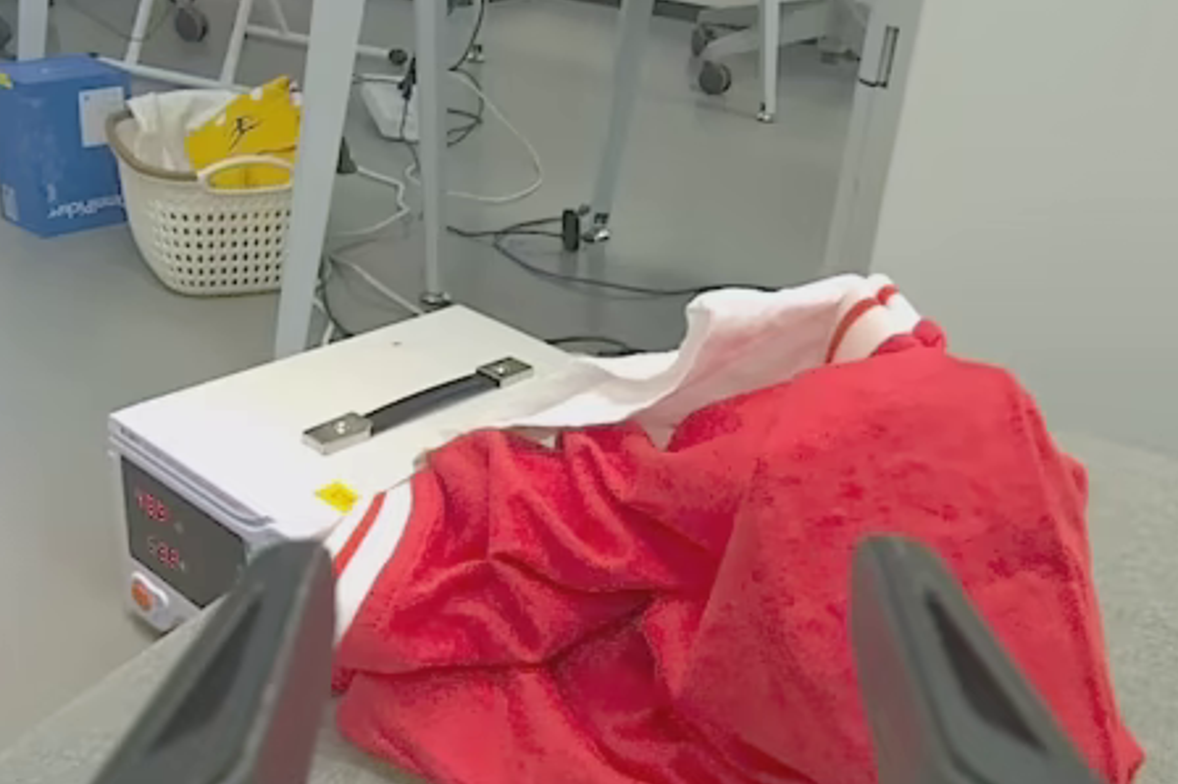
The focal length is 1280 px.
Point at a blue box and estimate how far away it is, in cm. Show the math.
Position in the image: (51, 143)
Edges: (55, 55), (73, 233)
Size in the image = √((73 − 55)² + (233 − 55)²) = 179 px
Actual size ≈ 21.6 cm
Distance = focal length × actual size ÷ size in the image = 1280 × 21.6 ÷ 179 = 154.5 cm
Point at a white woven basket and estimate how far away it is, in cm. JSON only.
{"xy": [211, 232], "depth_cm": 147.6}
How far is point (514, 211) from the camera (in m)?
1.833
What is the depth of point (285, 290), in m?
1.231
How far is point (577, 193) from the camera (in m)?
1.902
